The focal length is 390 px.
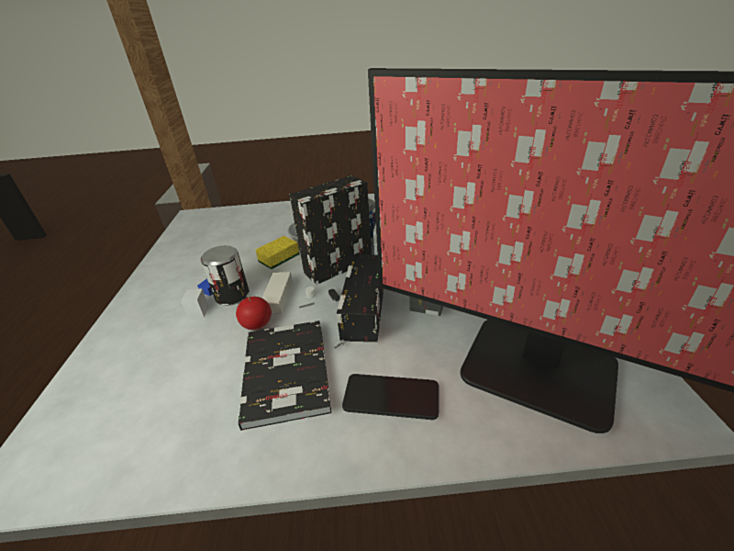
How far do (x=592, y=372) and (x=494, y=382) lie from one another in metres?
0.157

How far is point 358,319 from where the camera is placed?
678 mm

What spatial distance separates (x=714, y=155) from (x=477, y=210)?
0.809 ft

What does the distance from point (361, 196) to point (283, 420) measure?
47.2 cm

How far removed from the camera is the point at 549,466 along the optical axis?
19.80 inches

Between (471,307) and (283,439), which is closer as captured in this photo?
(283,439)

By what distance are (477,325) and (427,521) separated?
2.630 feet

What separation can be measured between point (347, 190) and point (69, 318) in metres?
2.113

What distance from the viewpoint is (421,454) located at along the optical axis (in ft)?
1.728

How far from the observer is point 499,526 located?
3.805 feet

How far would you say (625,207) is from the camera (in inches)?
17.41

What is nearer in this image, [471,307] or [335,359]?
[471,307]

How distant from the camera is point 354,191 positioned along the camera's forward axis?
812mm

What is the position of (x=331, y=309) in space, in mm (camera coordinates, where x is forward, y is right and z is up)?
(794, -73, -69)

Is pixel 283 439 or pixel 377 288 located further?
pixel 377 288

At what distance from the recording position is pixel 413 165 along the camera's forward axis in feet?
1.810

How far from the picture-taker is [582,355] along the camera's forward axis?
63.9 cm

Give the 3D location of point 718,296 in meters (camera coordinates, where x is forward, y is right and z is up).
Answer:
(0.441, 0.402, -0.024)

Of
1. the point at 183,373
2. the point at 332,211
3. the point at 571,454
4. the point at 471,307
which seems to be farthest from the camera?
the point at 332,211

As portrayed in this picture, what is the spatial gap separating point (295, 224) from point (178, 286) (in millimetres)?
321

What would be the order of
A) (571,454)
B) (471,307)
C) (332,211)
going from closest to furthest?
1. (571,454)
2. (471,307)
3. (332,211)

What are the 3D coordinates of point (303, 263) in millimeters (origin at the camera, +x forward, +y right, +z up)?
(882, -146, 28)

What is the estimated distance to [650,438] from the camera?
52.5 centimetres
